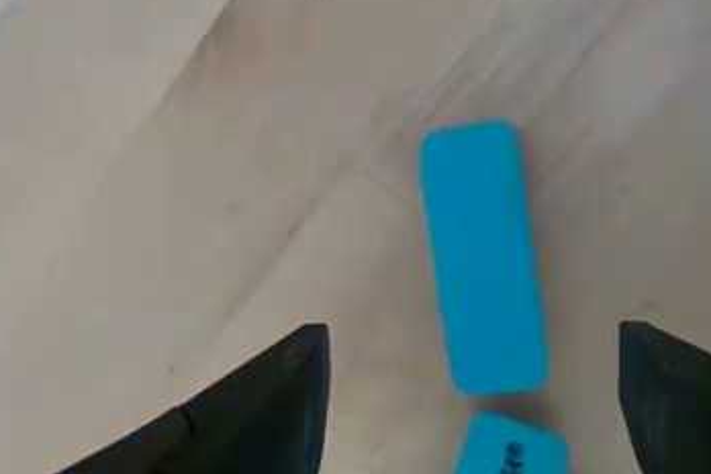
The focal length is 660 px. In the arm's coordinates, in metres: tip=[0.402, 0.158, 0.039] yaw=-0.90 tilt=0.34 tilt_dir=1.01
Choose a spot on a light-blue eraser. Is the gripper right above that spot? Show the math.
Light-blue eraser: pixel (472, 180)
Going straight down, the gripper lands at: (473, 317)
Gap right in the image ≈ 0.000 m
Gap up in the image ≈ 0.028 m
Image right, in the arm's axes = (cos(yaw), sin(yaw)) = (cos(-0.90), sin(-0.90)) = (0.622, -0.783)
Image up, in the arm's axes = (-sin(yaw), cos(yaw)) = (0.783, 0.622)
Move = gap right × image right + gap up × image up = 0.000 × (0.622, -0.783) + 0.028 × (0.783, 0.622) = (0.022, 0.017) m
New position = tip + move = (0.402, 0.158) + (0.022, 0.017) = (0.424, 0.175) m
Distance to move = √(0.022² + 0.017²) = 0.028 m
Lined up (within 0.02 m)? 0.028 ≥ 0.02, so no
